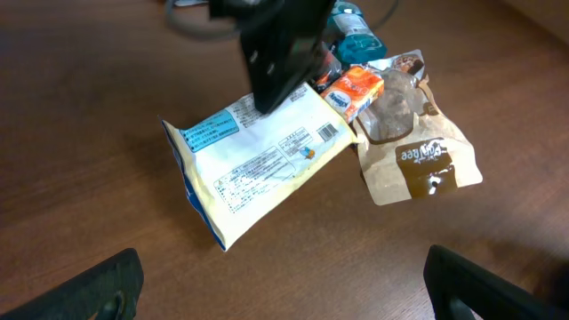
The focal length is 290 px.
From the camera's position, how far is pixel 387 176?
0.347 m

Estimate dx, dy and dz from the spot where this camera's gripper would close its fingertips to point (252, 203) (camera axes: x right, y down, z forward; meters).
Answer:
(-0.030, 0.007, 0.182)

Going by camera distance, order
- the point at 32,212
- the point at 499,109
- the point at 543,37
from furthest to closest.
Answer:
the point at 543,37 > the point at 499,109 > the point at 32,212

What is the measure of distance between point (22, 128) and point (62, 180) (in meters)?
0.082

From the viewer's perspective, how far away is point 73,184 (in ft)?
0.912

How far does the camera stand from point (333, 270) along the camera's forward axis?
0.285 metres

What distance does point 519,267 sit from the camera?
13.04 inches

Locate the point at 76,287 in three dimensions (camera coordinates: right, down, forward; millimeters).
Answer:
(-49, 30, 68)

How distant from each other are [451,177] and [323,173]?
0.161 meters

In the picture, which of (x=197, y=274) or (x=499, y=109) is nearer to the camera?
(x=197, y=274)

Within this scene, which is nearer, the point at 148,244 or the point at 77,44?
the point at 148,244

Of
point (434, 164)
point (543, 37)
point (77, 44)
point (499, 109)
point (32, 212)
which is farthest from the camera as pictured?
point (543, 37)

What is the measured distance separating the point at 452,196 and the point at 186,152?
0.327m

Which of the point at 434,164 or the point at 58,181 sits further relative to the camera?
the point at 434,164

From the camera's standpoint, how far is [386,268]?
29.7 centimetres

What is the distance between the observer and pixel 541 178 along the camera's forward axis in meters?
0.420

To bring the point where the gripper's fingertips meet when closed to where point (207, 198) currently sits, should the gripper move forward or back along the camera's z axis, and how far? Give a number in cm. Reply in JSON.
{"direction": "forward", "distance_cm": 16.4}

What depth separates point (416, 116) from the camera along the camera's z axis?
38.5 centimetres

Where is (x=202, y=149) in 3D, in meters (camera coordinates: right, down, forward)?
(-0.082, -0.011, 0.287)

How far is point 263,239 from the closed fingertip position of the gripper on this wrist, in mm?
198

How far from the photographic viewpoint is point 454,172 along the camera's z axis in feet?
1.173

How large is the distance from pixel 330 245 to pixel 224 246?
0.359 feet

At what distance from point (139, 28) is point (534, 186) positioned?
61.6 centimetres

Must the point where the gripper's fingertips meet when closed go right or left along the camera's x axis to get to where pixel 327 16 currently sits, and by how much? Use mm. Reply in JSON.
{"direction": "right", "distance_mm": 35}

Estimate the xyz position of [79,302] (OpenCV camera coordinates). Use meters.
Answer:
(-0.048, 0.033, 0.067)

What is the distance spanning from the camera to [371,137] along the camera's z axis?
37.7 cm

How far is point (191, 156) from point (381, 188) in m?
0.218
